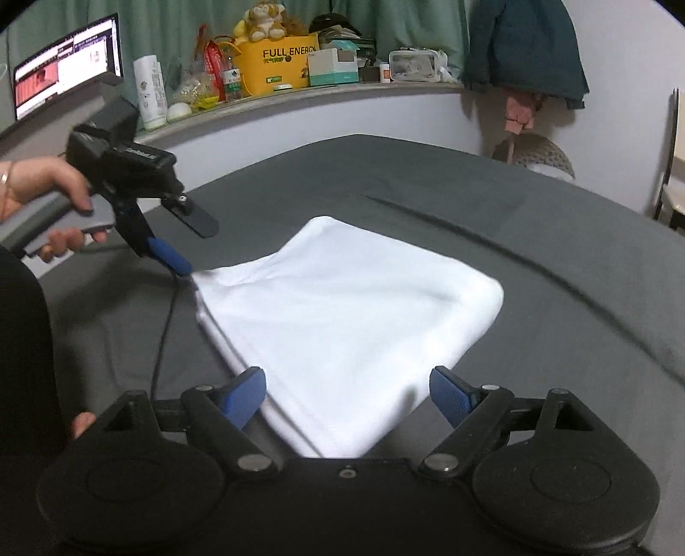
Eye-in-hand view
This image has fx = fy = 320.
How far is the yellow box at <278, 64> located from the dark teal jacket at <522, 46>, in meters?
=> approximately 0.96 m
What distance is the dark teal jacket at <522, 46> from the camera at, in meters?
=> approximately 0.85 m
Tell me the distance between the dark grey bedsheet at <534, 239> and the pale wall ledge at <299, 92>. Report lengths in meters.
=> approximately 0.66 m
Can you tell how far the pale wall ledge at <299, 92> is from the camera, in meters?
=> approximately 0.69 m
